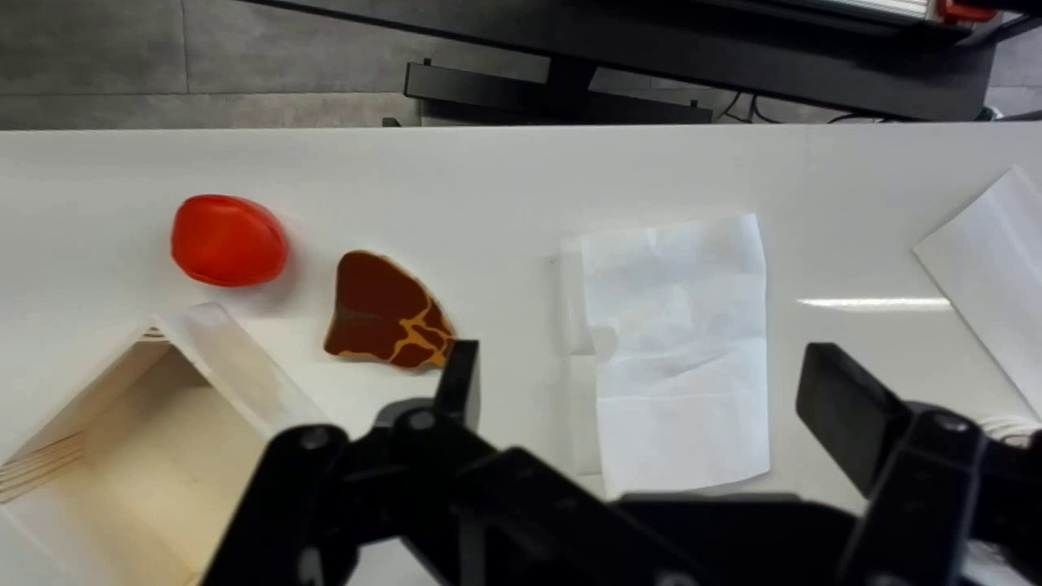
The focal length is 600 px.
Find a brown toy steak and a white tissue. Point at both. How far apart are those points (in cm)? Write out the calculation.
Brown toy steak: pixel (392, 328), depth: about 35.7 cm
White tissue: pixel (663, 286), depth: about 36.9 cm
Offset in the image plane: about 16.7 cm
Depth offset = 36.9 - 35.7 = 1.2 cm
Distance = sqrt(offset in the image plane^2 + depth offset^2) = sqrt(16.7^2 + 1.2^2) = 16.7 cm
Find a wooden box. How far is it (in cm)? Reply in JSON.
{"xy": [124, 478], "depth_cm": 36.7}
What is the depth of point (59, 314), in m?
0.363
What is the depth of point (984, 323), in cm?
37.6
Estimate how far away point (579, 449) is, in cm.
37.8
